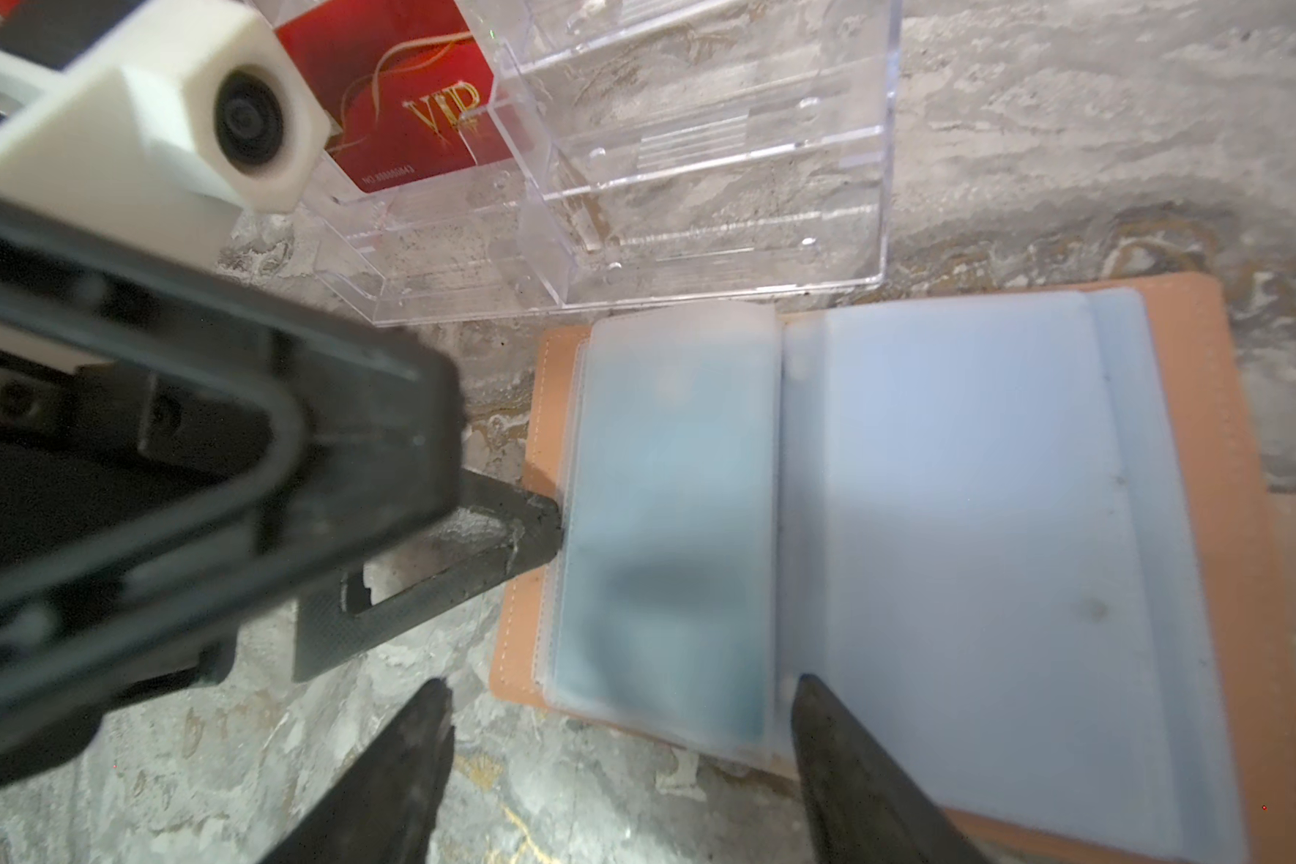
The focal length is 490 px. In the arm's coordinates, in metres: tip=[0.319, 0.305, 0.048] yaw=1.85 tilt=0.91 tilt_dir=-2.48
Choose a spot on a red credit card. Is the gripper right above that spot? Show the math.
Red credit card: at (386, 55)
Going straight down, the gripper lands at: (674, 691)
Gap right in the picture: about -0.069 m
Gap up in the picture: about 0.168 m
Picture right, in the arm's axes = (cos(yaw), sin(yaw)) = (cos(1.85), sin(1.85)) = (-0.276, 0.961)
Picture up, in the arm's axes = (-sin(yaw), cos(yaw)) = (-0.961, -0.276)
Move = gap right * picture right + gap up * picture up = -0.069 * (-0.276, 0.961) + 0.168 * (-0.961, -0.276) = (-0.142, -0.113) m
Goal = tip + move = (0.319, 0.305) + (-0.142, -0.113) = (0.177, 0.192) m
Length of the move = sqrt((-0.142)^2 + (-0.113)^2) = 0.181 m
Lined up (within 0.02 m)? 0.181 >= 0.02, so no
